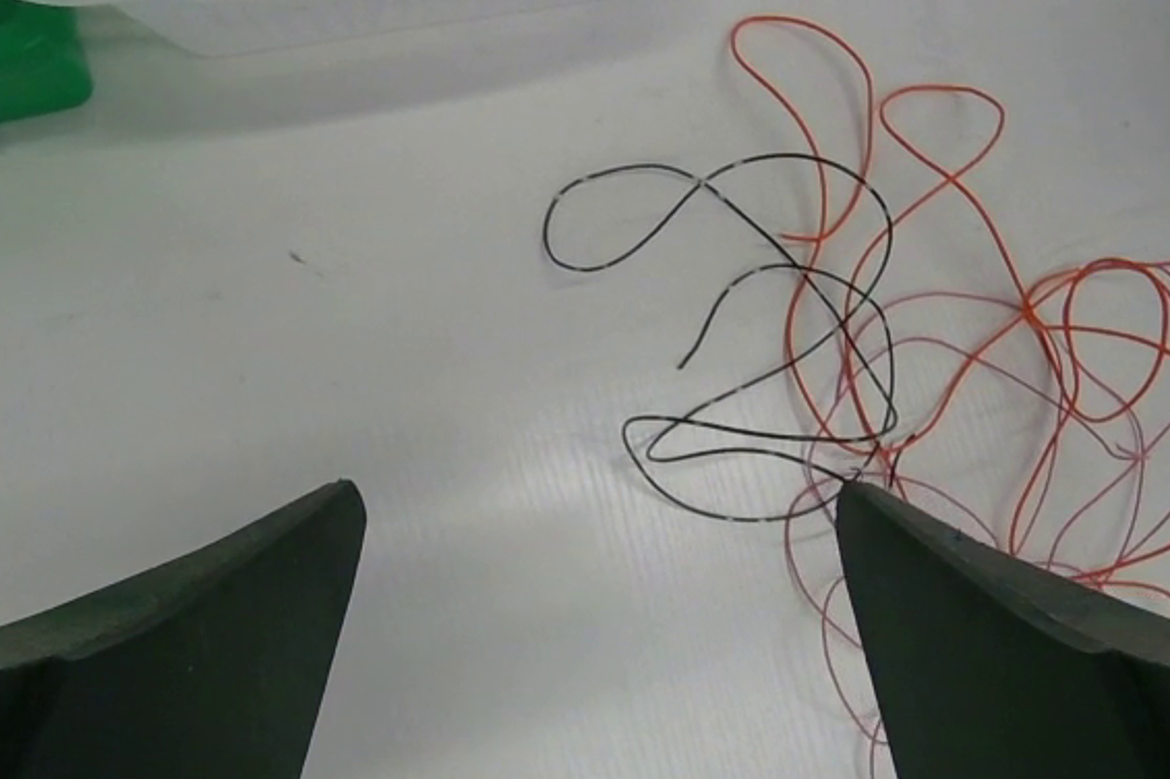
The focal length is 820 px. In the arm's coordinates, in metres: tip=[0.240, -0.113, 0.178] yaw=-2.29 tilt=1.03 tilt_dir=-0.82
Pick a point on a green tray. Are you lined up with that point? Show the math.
Green tray: at (9, 52)
Going straight down, the gripper lands at: (532, 508)
Gap right in the picture ~ -0.169 m
Gap up in the picture ~ 0.140 m
Picture right, in the arm's axes = (cos(yaw), sin(yaw)) = (cos(-2.29), sin(-2.29)) = (-0.659, -0.752)
Picture up, in the arm's axes = (-sin(yaw), cos(yaw)) = (0.752, -0.659)
Move = gap right * picture right + gap up * picture up = -0.169 * (-0.659, -0.752) + 0.140 * (0.752, -0.659) = (0.217, 0.035) m
Target = tip + move = (0.240, -0.113) + (0.217, 0.035) = (0.457, -0.078) m
Length of the move = sqrt(0.217**2 + 0.035**2) = 0.220 m
Lined up (within 0.02 m)? 0.220 >= 0.02, so no
